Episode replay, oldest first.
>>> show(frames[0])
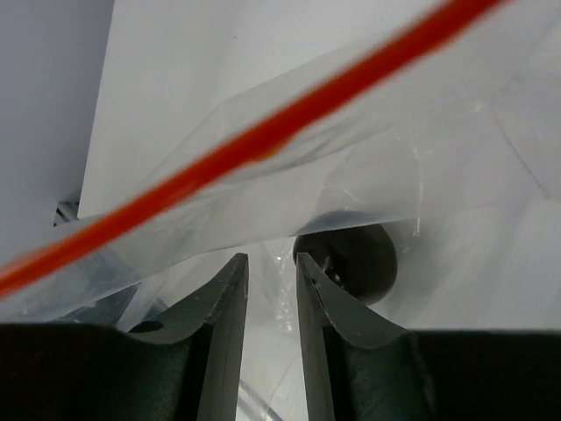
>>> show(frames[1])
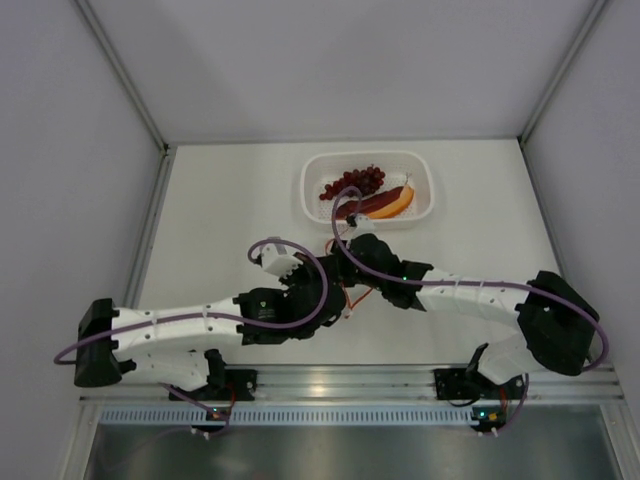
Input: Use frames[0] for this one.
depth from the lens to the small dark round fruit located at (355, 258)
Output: 19.8 centimetres.
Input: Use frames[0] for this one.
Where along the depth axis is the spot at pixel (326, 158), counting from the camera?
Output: 25.9 centimetres.
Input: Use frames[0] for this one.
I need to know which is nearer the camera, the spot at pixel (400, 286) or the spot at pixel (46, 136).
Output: The spot at pixel (400, 286).
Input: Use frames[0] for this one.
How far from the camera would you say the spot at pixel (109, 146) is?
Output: 48.5 centimetres.
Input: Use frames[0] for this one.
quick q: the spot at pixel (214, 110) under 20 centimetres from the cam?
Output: No.
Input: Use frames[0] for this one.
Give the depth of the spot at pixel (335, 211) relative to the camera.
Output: 25.0 centimetres.
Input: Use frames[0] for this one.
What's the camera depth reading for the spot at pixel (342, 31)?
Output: 25.6 centimetres.
